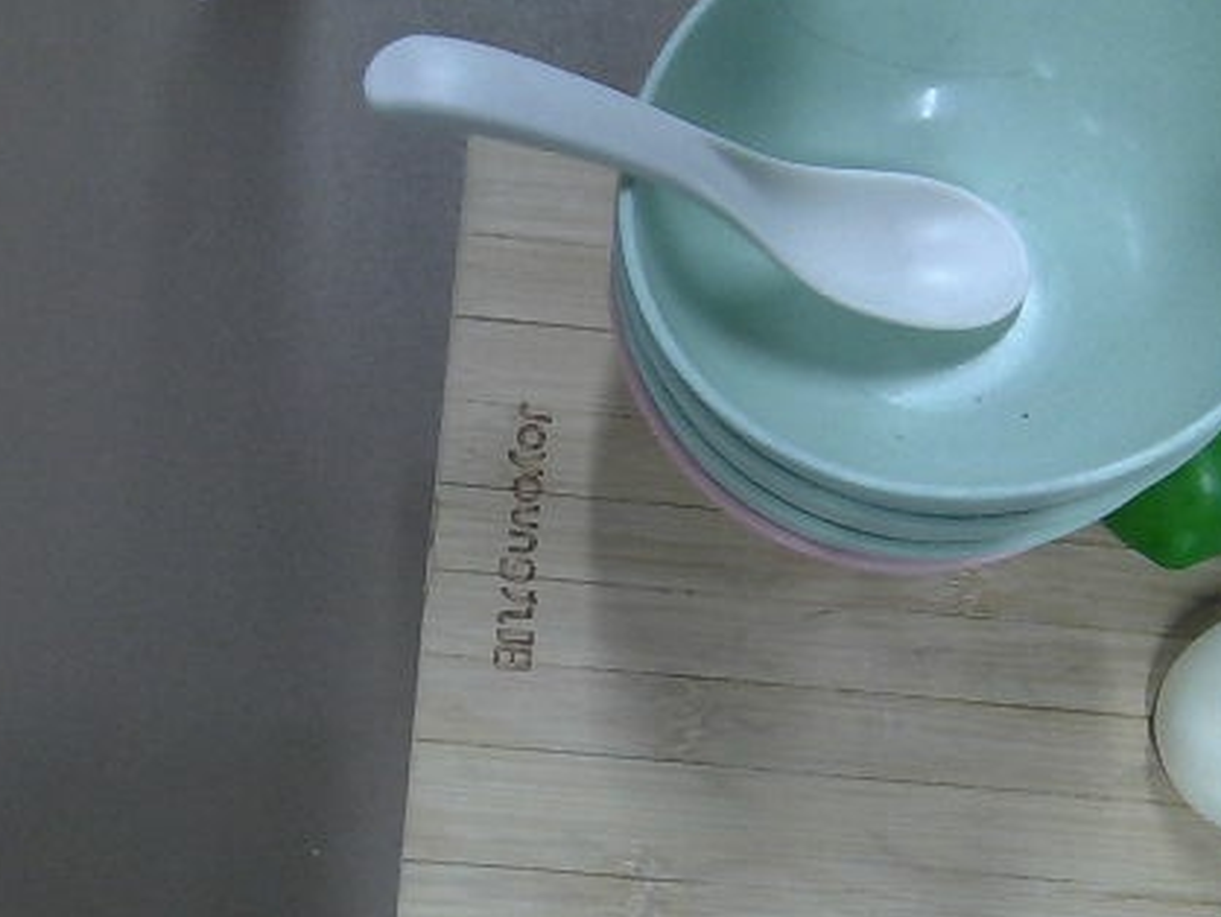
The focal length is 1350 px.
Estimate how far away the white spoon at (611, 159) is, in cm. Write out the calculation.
Physical size ≈ 15.0 cm
Endpoints: (365, 86), (1025, 284)
Apparent size = √((1025 - 365)² + (284 - 86)²) = 689 px
Depth = focal length · physical size / apparent size = 1350 · 15.0 / 689 = 29.4 cm
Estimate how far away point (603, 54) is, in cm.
38.0
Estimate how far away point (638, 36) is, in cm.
38.1
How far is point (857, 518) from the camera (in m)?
0.26
